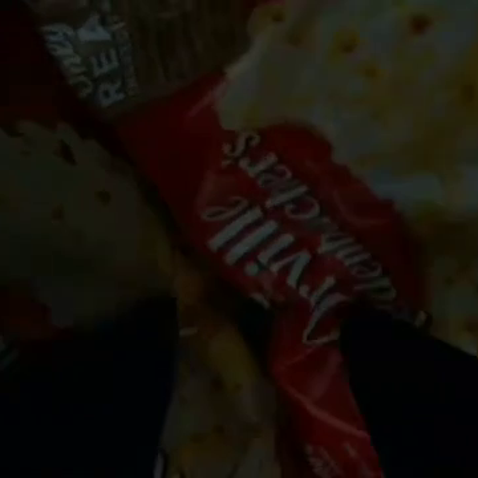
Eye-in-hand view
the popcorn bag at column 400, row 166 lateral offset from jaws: right by 2.8 centimeters
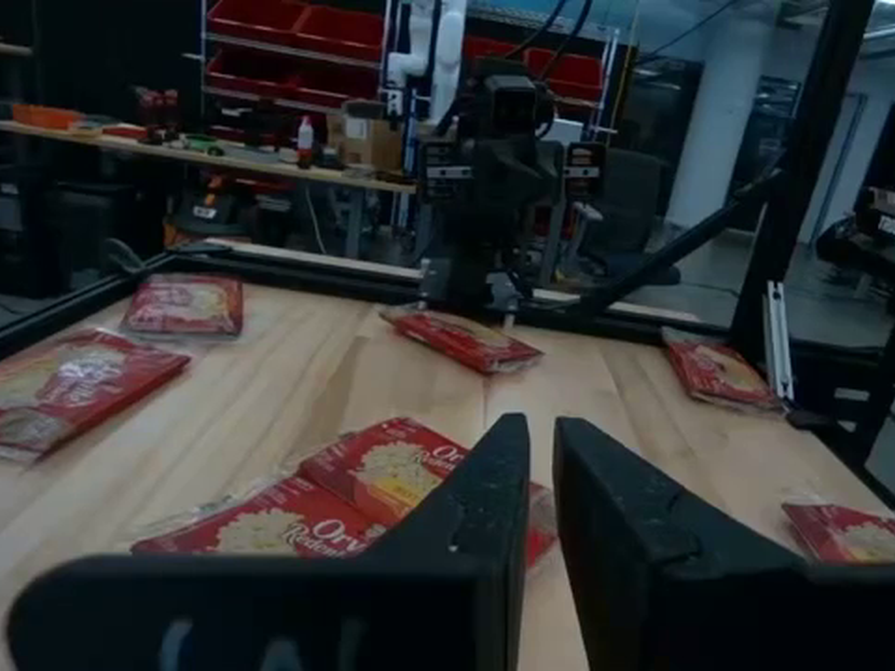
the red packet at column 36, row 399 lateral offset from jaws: left by 31.5 centimeters
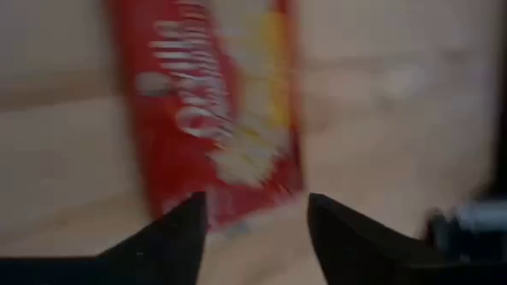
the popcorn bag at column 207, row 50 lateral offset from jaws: left by 2.7 centimeters
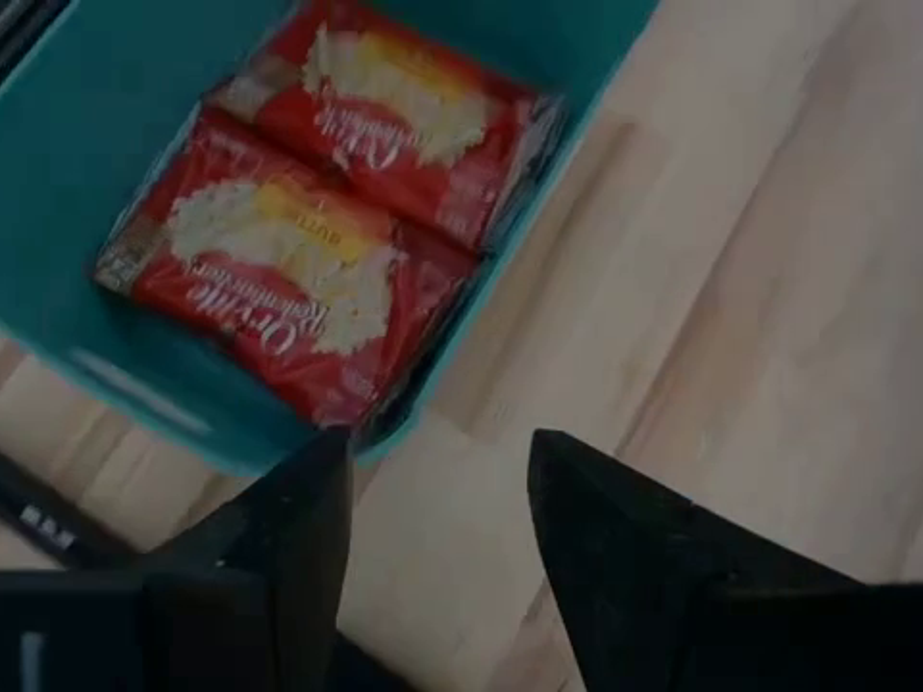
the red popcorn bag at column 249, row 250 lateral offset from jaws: left by 7.9 centimeters
